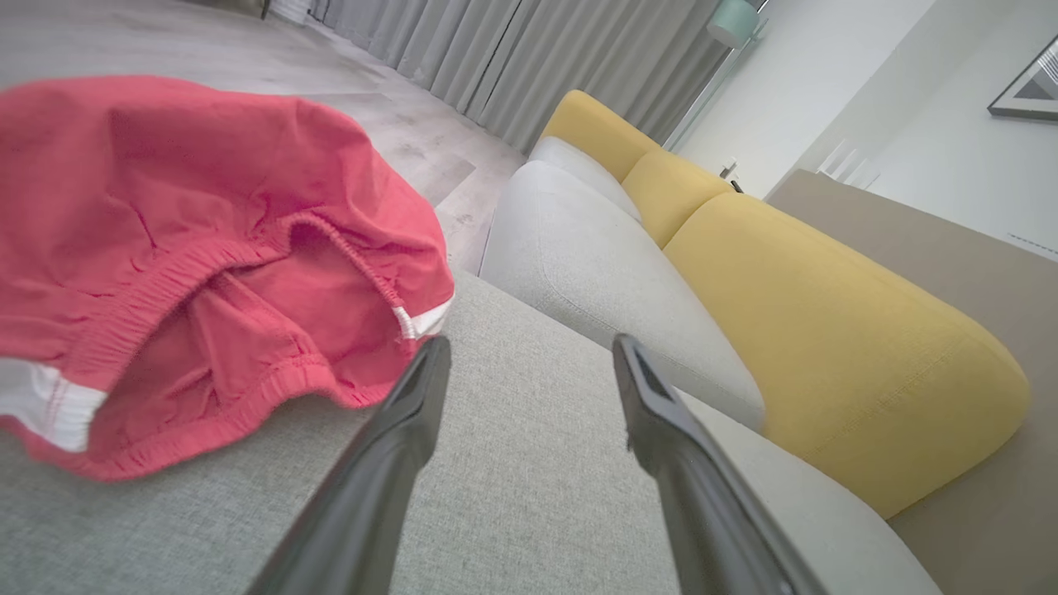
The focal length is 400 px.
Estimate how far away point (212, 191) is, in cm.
17.5
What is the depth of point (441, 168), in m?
1.924
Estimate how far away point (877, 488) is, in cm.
74.6
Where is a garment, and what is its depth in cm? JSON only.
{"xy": [189, 249], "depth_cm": 16.1}
